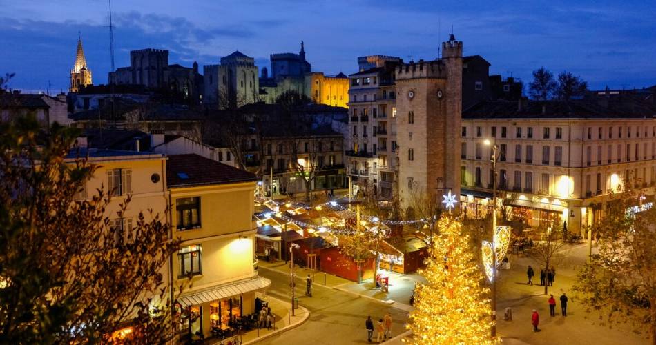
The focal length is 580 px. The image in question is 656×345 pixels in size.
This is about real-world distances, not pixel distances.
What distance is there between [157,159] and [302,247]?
636 inches

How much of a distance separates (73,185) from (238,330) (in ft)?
58.8

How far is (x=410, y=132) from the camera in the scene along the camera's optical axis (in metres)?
53.2

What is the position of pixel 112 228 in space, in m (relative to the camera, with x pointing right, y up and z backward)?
(-3.40, -0.89, -9.21)

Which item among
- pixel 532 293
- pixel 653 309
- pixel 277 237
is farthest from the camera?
pixel 277 237

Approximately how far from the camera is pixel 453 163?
52031 mm

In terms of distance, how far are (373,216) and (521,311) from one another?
503 inches

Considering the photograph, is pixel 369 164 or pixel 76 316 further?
pixel 369 164

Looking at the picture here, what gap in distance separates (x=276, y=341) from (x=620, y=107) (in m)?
50.1

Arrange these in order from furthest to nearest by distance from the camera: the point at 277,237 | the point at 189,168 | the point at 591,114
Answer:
the point at 591,114
the point at 277,237
the point at 189,168

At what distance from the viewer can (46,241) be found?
26.7 feet

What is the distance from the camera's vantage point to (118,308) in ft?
29.5

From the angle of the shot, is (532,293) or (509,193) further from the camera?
(509,193)

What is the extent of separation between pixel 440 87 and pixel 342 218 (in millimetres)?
17290

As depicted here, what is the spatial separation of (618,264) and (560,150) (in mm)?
26758

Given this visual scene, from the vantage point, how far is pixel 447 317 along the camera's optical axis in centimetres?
1759

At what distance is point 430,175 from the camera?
170 ft

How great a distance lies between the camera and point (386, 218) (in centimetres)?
4131

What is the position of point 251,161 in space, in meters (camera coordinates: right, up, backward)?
(-8.81, 1.30, -66.69)

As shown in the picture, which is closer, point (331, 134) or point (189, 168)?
point (189, 168)

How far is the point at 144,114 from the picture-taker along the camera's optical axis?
59.3 metres

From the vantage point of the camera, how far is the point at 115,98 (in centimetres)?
7544

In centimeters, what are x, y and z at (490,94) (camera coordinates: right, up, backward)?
(1743, 832, -6247)
